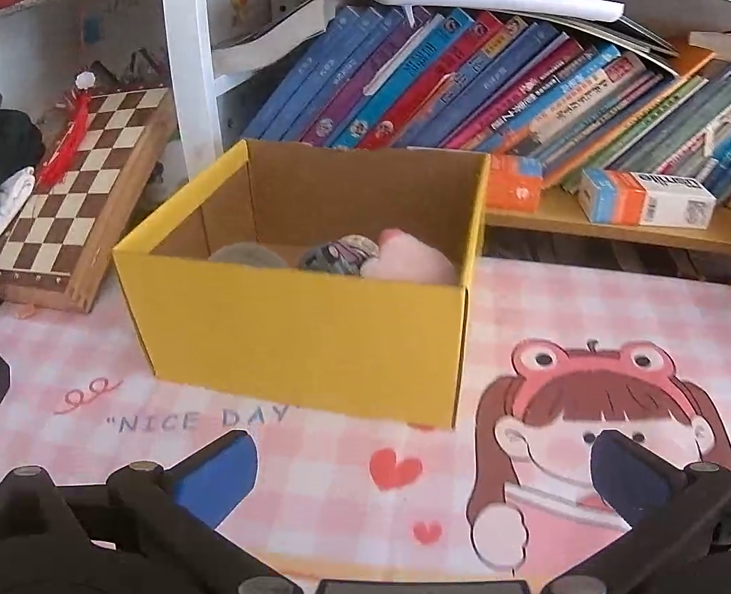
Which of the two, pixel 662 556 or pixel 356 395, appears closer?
pixel 662 556

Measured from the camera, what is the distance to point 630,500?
9.7cm

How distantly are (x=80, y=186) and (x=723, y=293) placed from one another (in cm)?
69.0

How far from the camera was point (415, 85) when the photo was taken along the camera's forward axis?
1.749ft

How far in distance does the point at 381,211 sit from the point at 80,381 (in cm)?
31.6

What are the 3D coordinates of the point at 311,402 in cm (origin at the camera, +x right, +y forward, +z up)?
(-3.9, 37.0, -7.4)

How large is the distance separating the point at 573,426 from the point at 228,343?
9.75 inches

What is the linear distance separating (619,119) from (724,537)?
53.4 centimetres

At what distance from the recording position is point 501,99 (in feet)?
1.699

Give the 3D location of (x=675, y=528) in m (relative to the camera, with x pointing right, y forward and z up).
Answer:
(0.044, 0.062, -0.034)

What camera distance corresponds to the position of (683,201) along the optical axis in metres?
0.482

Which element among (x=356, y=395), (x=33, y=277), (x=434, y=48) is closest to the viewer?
(x=356, y=395)

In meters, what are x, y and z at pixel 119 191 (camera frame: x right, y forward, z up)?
(-0.256, 0.502, 0.109)

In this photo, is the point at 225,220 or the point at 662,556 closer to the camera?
the point at 662,556

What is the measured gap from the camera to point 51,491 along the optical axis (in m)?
0.075

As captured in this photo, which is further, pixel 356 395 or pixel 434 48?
pixel 434 48

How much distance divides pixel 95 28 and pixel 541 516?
0.964 meters

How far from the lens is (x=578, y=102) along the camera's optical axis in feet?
1.658

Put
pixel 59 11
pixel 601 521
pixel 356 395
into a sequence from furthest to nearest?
pixel 59 11
pixel 356 395
pixel 601 521

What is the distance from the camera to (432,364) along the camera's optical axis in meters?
0.320

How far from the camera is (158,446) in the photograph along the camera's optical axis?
349mm

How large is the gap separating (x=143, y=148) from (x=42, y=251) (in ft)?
0.515

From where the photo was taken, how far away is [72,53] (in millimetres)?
770
